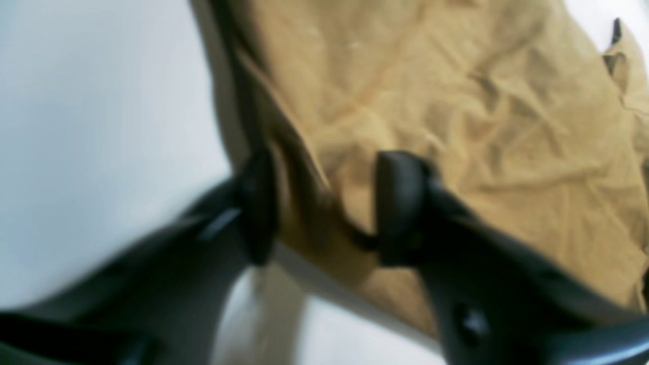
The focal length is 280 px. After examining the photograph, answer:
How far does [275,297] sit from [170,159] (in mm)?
72

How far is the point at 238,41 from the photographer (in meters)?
0.114

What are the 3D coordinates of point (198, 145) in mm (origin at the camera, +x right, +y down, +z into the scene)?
(-54, -17, 114)

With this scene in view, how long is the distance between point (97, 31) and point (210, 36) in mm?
41

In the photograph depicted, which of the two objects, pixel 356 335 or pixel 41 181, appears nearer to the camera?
pixel 41 181

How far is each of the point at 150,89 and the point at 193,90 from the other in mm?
16

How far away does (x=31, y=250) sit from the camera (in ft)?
0.307

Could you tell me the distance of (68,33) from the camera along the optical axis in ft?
0.333

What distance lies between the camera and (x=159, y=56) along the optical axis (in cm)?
11.1

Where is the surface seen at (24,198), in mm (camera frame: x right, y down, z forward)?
(-107, 5, 94)

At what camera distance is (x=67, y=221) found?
9.8 centimetres

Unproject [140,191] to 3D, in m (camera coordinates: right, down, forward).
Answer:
(-0.073, 0.002, 0.106)

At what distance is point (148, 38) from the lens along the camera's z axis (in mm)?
110

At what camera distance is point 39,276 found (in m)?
0.094

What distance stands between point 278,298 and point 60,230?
8.4 cm

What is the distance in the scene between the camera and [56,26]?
100 millimetres

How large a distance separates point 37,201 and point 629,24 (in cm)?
45.2

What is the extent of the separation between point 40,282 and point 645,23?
0.501m

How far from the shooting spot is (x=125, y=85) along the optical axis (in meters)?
0.107
